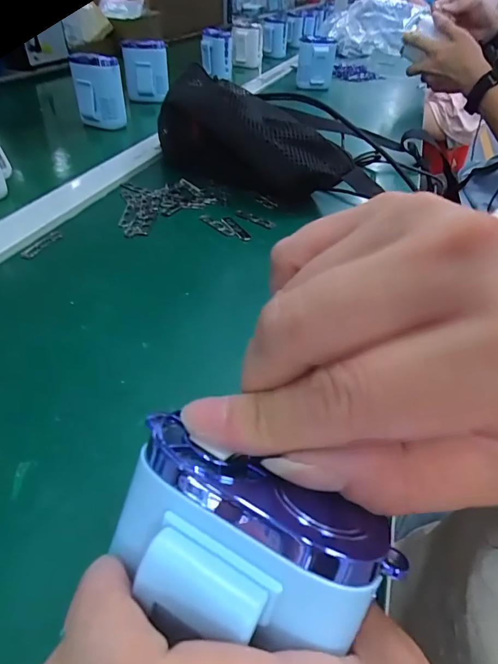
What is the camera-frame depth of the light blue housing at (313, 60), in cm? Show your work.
Edges: (316, 36), (316, 90)
True size parallel to the image plane ≈ 10.3 cm
Apparent size = 90 - 36 = 54 px
Focal length ≈ 410 px
Distance from the camera = focal length × true size / apparent size = 410 × 10.3 / 54 = 78.2 cm
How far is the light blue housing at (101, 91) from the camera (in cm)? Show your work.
Edges: (92, 53), (104, 130)
True size parallel to the image plane ≈ 10.4 cm
Apparent size = √((104 - 92)² + (130 - 53)²) = 78 px
Distance from the camera = focal length × true size / apparent size = 410 × 10.4 / 78 = 54.7 cm
